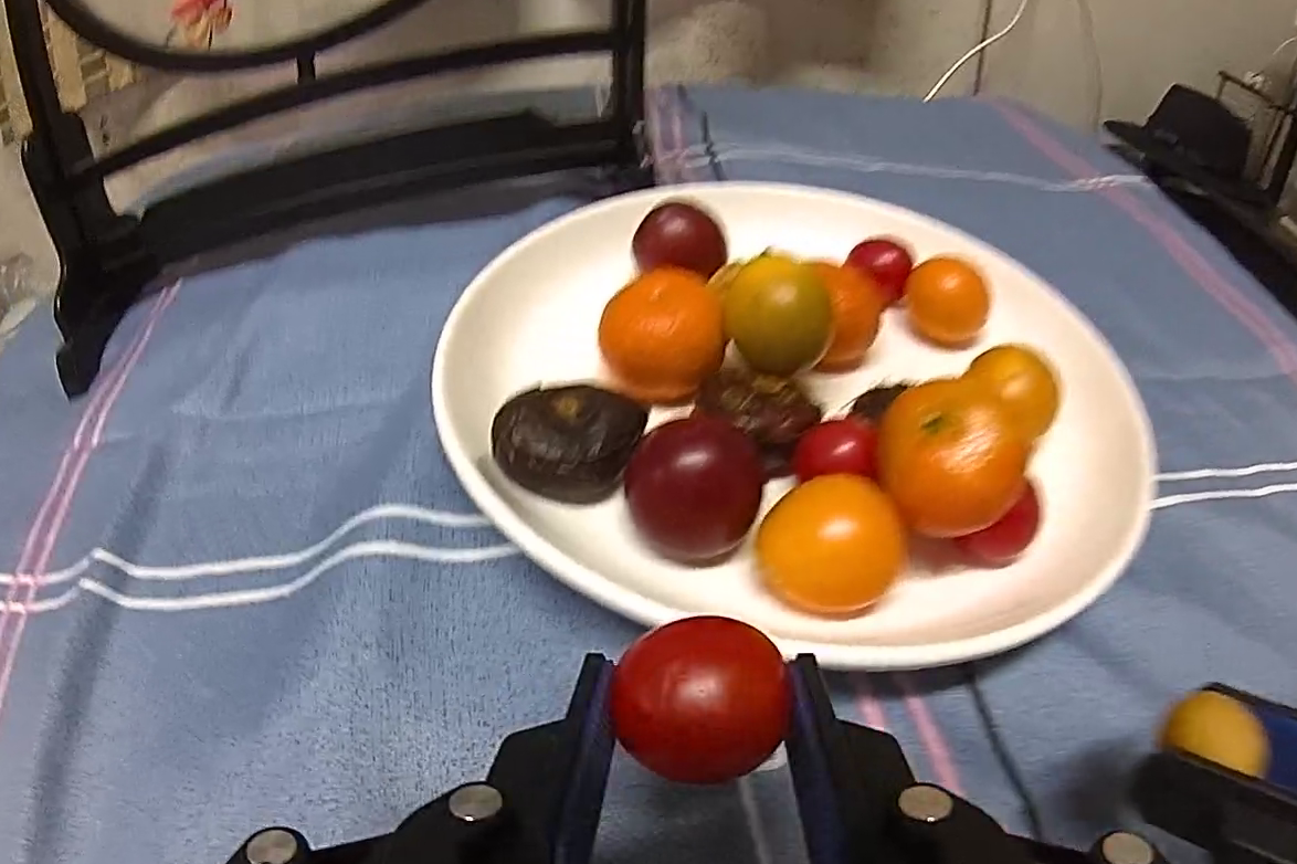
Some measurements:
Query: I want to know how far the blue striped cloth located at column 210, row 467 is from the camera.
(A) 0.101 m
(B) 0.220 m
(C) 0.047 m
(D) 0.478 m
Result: (B) 0.220 m
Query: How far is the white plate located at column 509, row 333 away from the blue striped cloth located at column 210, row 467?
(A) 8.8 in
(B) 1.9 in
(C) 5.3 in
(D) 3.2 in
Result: (C) 5.3 in
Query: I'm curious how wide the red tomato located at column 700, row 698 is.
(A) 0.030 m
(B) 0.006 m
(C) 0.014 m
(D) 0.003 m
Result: (A) 0.030 m
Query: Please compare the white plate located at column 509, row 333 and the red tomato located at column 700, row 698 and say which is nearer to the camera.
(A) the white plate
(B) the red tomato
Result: (B) the red tomato
